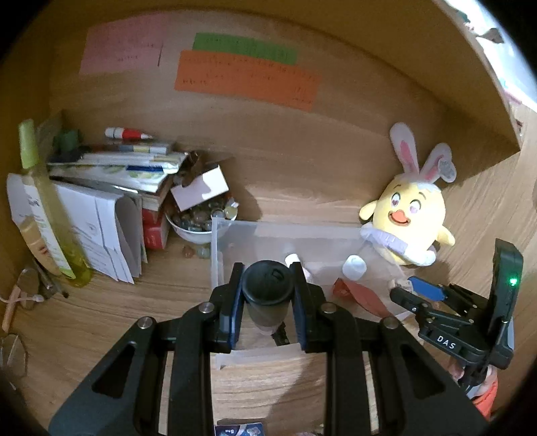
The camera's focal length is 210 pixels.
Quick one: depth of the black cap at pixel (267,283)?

10.0 cm

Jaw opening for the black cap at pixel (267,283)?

2.7 cm

